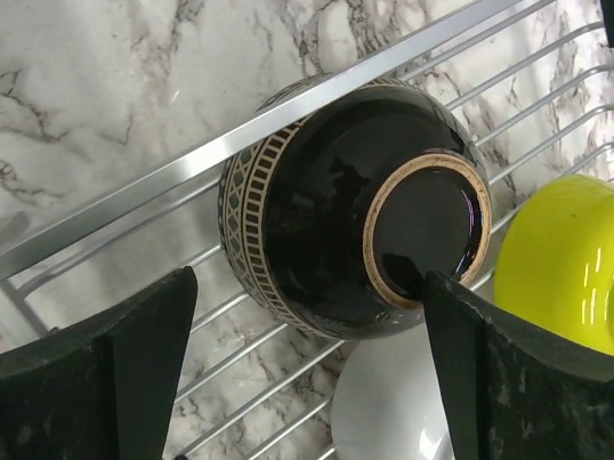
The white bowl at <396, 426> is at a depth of 18 centimeters.
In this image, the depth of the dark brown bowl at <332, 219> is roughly 14 centimeters.
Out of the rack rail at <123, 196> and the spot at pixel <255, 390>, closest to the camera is the rack rail at <123, 196>.
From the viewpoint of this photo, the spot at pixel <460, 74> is 26 centimeters away.
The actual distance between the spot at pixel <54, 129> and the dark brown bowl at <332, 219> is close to 13 centimeters.
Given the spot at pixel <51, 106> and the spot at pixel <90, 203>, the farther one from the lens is the spot at pixel <51, 106>.
